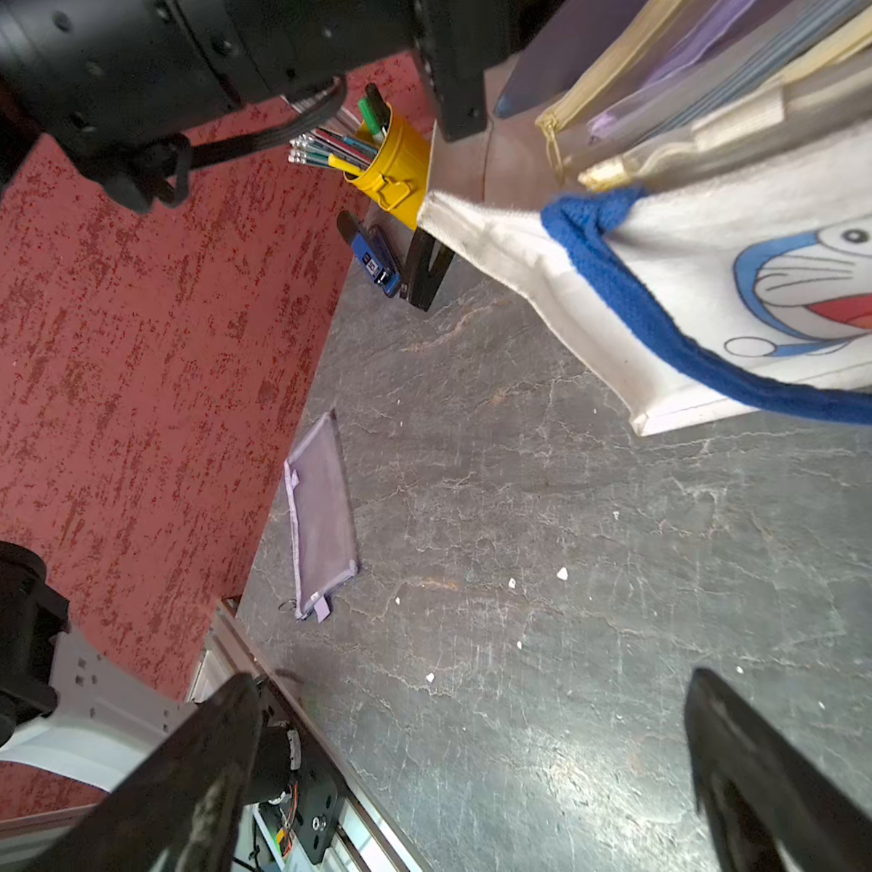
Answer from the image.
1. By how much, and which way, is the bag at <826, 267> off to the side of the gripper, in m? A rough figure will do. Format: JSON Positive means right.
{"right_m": 0.13}
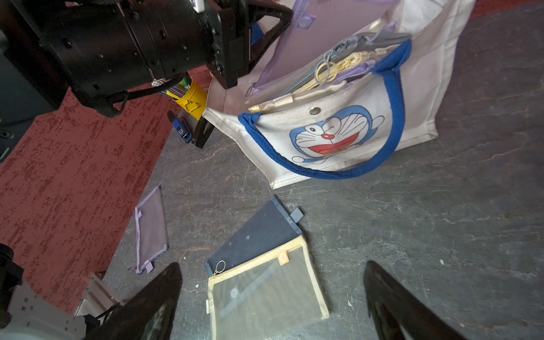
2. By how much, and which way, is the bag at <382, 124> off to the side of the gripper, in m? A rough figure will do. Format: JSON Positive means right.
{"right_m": 0.16}
